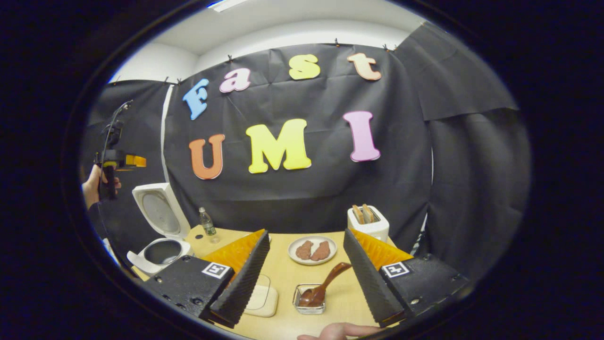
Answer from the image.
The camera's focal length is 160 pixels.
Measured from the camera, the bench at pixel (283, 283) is thirty-eight centimetres away.
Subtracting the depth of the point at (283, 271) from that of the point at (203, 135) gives thirty-nine centimetres.
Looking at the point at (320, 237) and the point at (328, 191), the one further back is the point at (328, 191).
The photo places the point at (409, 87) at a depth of sixty-nine centimetres.
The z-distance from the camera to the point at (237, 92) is eighty-two centimetres.
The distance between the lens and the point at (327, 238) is sixty-one centimetres.
